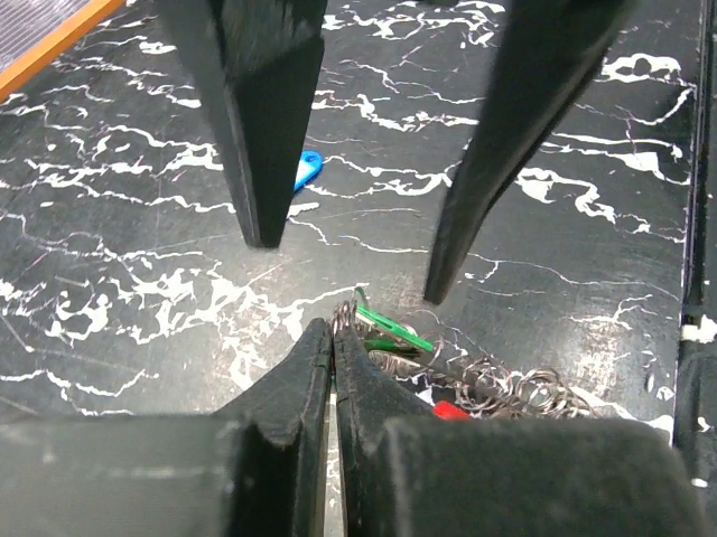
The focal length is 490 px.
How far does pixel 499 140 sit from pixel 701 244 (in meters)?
0.228

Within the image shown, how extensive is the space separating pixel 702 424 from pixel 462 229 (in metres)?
0.191

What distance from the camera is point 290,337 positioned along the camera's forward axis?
269 millimetres

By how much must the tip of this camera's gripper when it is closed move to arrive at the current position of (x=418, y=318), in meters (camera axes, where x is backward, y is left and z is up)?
(-0.114, -0.040, -0.008)

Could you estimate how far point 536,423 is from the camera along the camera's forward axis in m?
0.034

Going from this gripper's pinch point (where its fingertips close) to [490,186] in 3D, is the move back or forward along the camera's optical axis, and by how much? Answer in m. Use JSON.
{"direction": "back", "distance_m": 0.050}

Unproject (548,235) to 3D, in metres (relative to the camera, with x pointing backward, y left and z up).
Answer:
(-0.273, -0.105, 0.018)

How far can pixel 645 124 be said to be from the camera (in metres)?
0.297

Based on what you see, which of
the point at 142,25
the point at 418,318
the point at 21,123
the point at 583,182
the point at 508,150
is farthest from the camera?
the point at 142,25

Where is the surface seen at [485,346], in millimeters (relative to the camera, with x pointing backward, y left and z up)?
(-250, -65, -40)

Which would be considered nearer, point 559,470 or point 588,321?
point 559,470

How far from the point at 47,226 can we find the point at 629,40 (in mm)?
423

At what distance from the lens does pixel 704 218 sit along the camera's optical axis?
0.266 meters

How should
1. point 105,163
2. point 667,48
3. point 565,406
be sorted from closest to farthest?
point 565,406 < point 667,48 < point 105,163

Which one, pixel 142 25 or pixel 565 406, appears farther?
pixel 142 25

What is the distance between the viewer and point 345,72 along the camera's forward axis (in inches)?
14.17

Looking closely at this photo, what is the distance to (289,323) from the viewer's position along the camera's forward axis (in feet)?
0.896

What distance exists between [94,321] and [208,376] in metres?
0.091

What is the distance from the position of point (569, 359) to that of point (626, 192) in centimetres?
10.6

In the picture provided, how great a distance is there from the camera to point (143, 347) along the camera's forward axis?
0.281 m

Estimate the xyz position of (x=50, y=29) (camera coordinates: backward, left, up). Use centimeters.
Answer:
(-44.2, 29.0, 22.6)

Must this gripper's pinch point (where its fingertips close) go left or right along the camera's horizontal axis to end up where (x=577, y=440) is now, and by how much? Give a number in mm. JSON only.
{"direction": "right", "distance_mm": 23}

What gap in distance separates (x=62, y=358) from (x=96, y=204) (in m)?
0.115

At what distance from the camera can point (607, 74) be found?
1.049ft

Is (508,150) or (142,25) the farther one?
(142,25)

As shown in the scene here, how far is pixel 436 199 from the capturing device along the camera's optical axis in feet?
0.971

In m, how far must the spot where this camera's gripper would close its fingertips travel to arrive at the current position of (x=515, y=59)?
0.093
